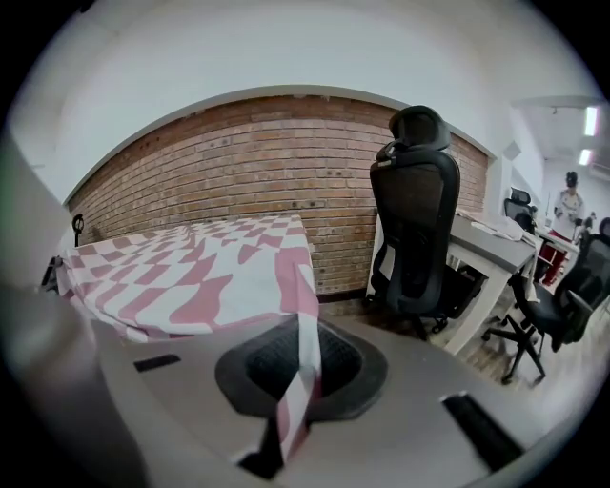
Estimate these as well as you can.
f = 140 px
Question: what is distance of the point at 383,269 to the camera
Reply in plain English.
Answer: In this image, the depth of the point at 383,269 is roughly 67.8 cm.

Question: Give a pixel on a black office chair, and its distance along the optical axis in centimeters.
Answer: 415,239, 48.2 cm

Question: Can you estimate how far the point at 390,314 is from the point at 292,194? Reply in plain English.
Answer: From the point at 292,194 to the point at 390,314 it is 114.0 cm.

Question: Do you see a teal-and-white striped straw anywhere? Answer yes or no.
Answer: no

